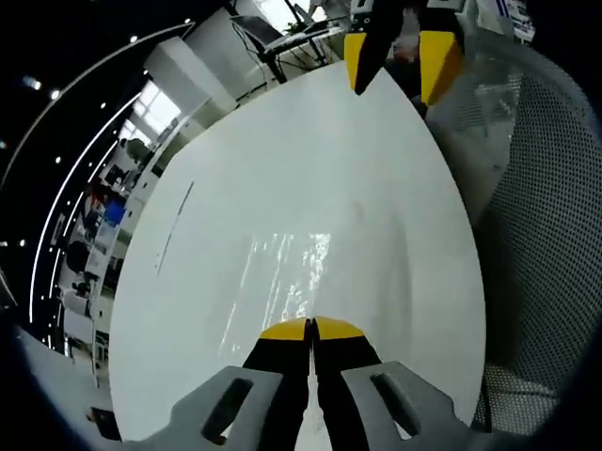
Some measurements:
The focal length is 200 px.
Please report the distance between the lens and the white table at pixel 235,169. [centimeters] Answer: About 40.9 centimeters
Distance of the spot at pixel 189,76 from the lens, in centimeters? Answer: About 268.5 centimeters
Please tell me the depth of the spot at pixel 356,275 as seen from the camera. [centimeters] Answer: About 18.1 centimeters
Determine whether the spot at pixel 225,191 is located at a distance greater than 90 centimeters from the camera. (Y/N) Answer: N
